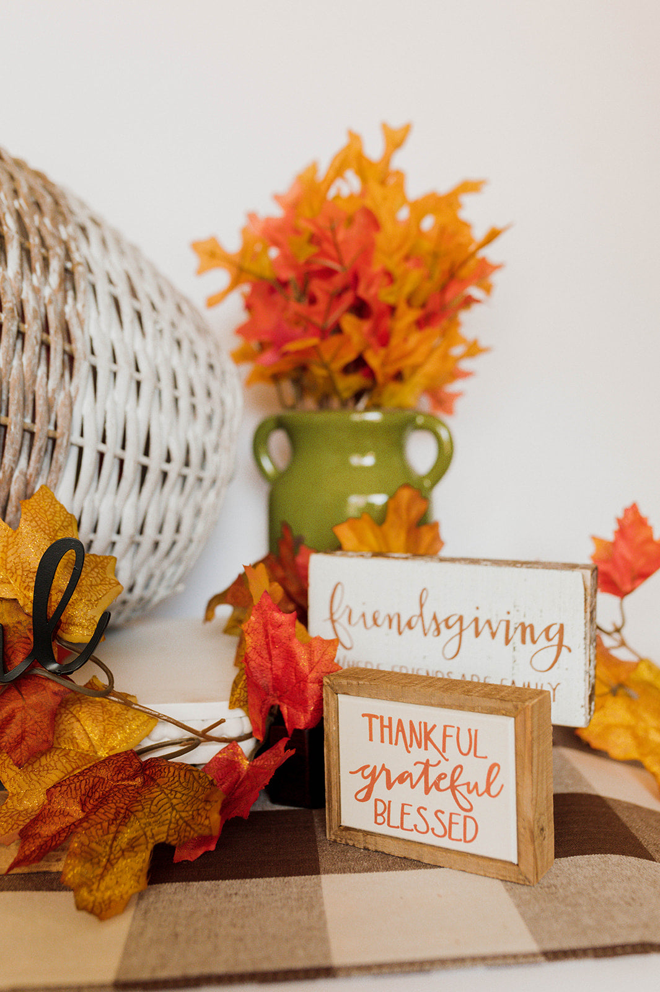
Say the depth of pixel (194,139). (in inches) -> 37.0 inches
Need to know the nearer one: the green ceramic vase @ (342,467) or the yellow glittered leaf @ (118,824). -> The yellow glittered leaf
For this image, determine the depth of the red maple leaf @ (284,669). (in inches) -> 20.8 inches
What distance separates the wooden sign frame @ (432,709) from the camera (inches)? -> 19.3 inches
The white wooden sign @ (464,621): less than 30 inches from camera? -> Yes
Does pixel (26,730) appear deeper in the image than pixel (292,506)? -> No
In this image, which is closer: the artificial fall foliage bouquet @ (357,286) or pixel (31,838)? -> Pixel (31,838)
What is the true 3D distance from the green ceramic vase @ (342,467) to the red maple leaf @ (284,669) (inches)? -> 11.7 inches
